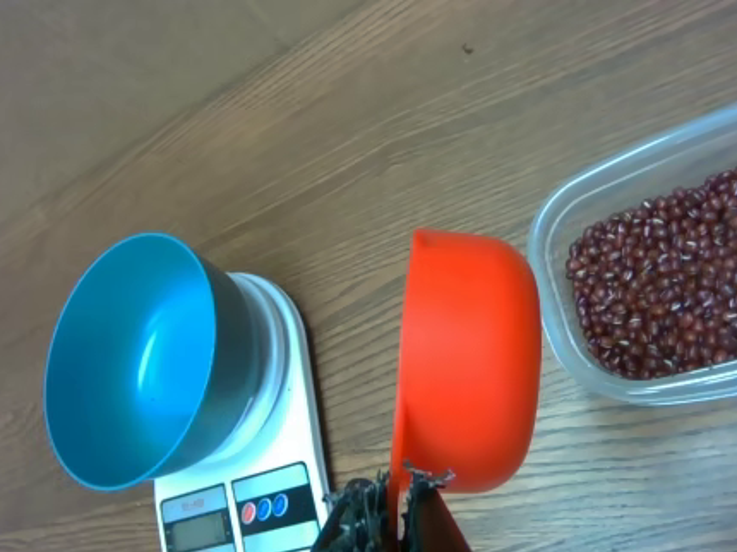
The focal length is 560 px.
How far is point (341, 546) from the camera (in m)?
0.069
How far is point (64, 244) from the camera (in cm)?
61.2
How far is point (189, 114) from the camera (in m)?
0.558
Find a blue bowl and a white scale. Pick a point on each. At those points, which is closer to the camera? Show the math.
Blue bowl: pixel (153, 354), depth ≈ 43.3 cm
White scale: pixel (240, 506), depth ≈ 38.8 cm
Compare the depths: 38.8 < 43.3
Closer: white scale
